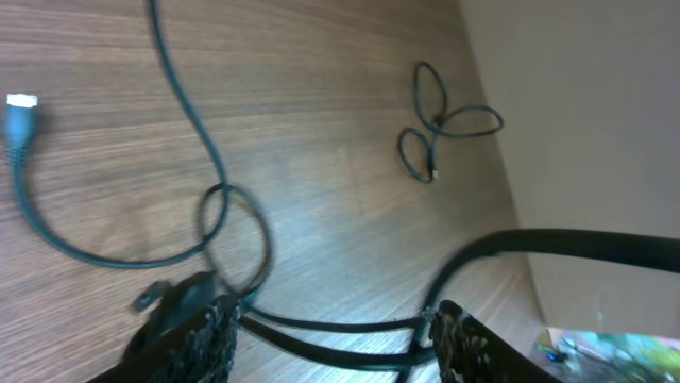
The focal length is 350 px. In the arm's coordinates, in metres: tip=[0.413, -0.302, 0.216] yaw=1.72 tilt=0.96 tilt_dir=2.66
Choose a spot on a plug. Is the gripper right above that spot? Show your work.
Plug: pixel (21, 107)
Where the gripper would land: (145, 293)
Offset right in the image ≈ -0.094 m
Offset up in the image ≈ 0.120 m
Image right, in the arm's axes = (cos(yaw), sin(yaw)) = (cos(1.72), sin(1.72)) = (-0.149, 0.989)
Image up, in the arm's axes = (-sin(yaw), cos(yaw)) = (-0.989, -0.149)
Move = offset right × image right + offset up × image up = -0.094 × (-0.149, 0.989) + 0.120 × (-0.989, -0.149) = (-0.105, -0.111) m
New position = tip + move = (0.413, -0.302) + (-0.105, -0.111) = (0.308, -0.413) m
Distance to move = √((-0.105)² + (-0.111)²) = 0.153 m
Lined up (within 0.02 m)? 0.153 ≥ 0.02, so no
